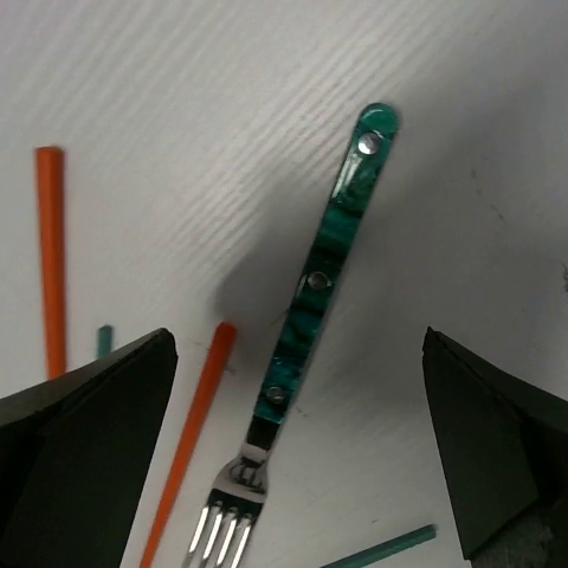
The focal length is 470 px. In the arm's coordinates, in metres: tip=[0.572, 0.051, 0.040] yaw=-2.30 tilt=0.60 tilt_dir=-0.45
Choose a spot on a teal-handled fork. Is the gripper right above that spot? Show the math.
Teal-handled fork: pixel (236, 502)
Where the gripper would land: (309, 324)
Offset right in the picture ~ -0.033 m
Offset up in the picture ~ -0.088 m
Picture right, in the arm's axes = (cos(yaw), sin(yaw)) = (cos(-2.30), sin(-2.30)) = (-0.666, -0.746)
Picture up, in the arm's axes = (-sin(yaw), cos(yaw)) = (0.746, -0.666)
Move = offset right * picture right + offset up * picture up = -0.033 * (-0.666, -0.746) + (-0.088) * (0.746, -0.666) = (-0.044, 0.083) m
New position = tip + move = (0.572, 0.051) + (-0.044, 0.083) = (0.528, 0.134) m
Length of the move = sqrt((-0.044)**2 + 0.083**2) = 0.094 m
Lined up (within 0.02 m)? 0.094 >= 0.02, so no
